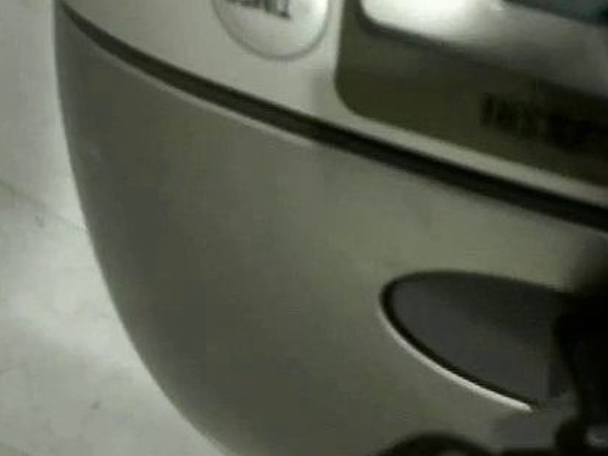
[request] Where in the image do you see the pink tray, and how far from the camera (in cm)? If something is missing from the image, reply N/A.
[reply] N/A
[request] Pixel (471, 230) and pixel (175, 286): distance?
[reply] My estimate is 6.8 cm.
[request] So how far away from us is pixel (409, 240) in this picture?
[reply] Looks like 17.1 cm.
[request] Locate the dark oval button and estimate the distance from the camera (cm). If something is missing from the image, reply N/A.
[reply] (468, 319), 17.8 cm
[request] Find a rice cooker and give the pixel. If something is missing from the image, reply N/A.
[reply] (248, 225)
